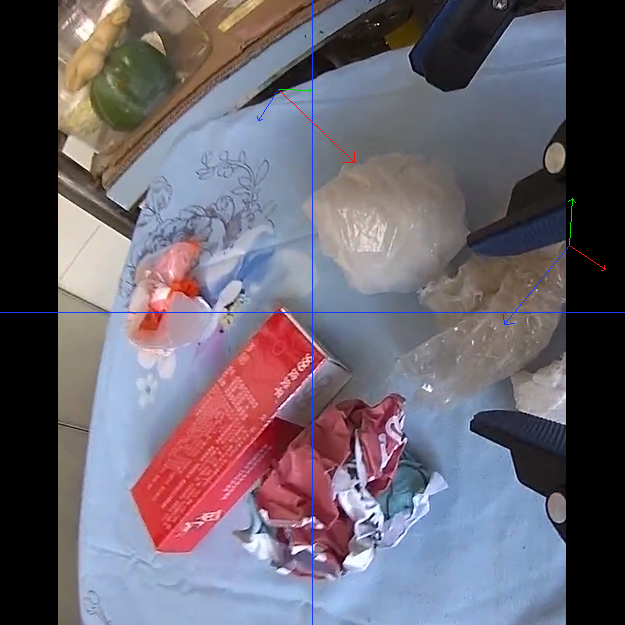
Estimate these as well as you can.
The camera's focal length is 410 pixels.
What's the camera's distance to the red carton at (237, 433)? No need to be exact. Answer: 175 mm
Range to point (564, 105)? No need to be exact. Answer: 172 mm
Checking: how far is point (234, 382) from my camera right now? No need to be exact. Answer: 187 mm
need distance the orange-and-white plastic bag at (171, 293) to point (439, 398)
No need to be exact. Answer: 173 mm
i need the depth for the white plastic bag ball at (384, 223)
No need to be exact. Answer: 142 mm
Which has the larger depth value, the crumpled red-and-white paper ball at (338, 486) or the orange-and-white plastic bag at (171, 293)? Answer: The orange-and-white plastic bag
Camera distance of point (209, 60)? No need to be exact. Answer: 368 mm
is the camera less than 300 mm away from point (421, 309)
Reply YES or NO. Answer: YES
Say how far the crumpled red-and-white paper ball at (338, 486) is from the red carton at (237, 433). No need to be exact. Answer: 68 mm
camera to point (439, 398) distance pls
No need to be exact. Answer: 137 mm
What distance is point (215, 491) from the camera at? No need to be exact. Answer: 173 mm
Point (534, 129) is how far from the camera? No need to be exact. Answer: 177 mm
